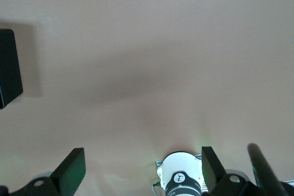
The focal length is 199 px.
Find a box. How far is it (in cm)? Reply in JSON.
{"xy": [4, 66], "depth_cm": 58.9}
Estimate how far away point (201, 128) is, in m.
0.707
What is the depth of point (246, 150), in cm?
73.0
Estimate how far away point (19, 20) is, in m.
0.609
